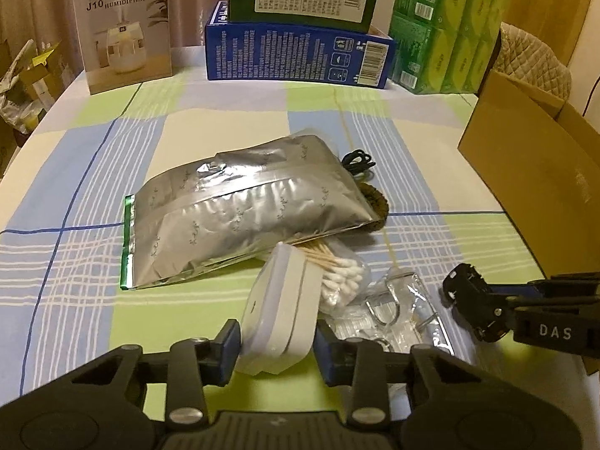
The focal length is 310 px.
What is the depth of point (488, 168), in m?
0.313
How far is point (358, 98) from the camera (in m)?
0.406
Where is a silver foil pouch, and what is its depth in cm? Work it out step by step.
Pixel: (208, 215)
Edge pixels: (218, 153), (250, 257)
Size in the image = √((250 − 218)² + (257 − 153)²) = 109 px
Physical size ≈ 7.8 cm
Distance = focal length × physical size / size in the image = 310 × 7.8 / 109 = 22.2 cm
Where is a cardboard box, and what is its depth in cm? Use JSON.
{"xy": [508, 150], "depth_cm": 27.2}
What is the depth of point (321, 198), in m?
0.215
